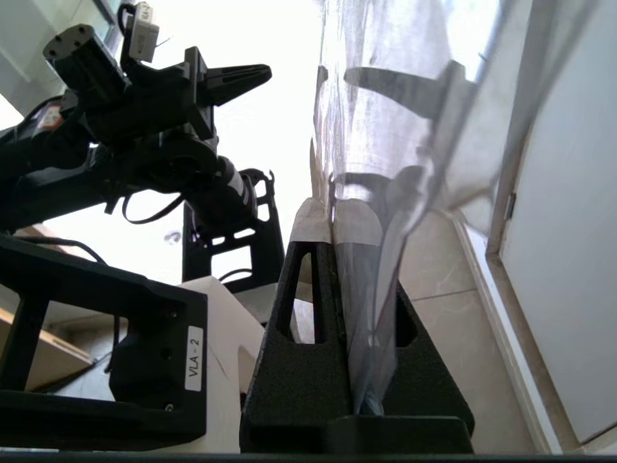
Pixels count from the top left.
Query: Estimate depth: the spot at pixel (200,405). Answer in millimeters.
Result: Roughly 218 millimeters from the viewpoint.
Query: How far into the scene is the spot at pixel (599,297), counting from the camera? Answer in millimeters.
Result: Roughly 654 millimeters from the viewpoint.
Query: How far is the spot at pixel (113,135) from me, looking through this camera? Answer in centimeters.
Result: Depth: 40.2 centimeters.
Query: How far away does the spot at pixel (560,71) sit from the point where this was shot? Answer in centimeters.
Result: I'd estimate 62.2 centimeters.
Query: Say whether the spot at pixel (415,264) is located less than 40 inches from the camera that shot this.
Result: no
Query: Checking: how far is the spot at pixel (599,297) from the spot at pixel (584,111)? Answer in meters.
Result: They're about 0.287 meters apart.
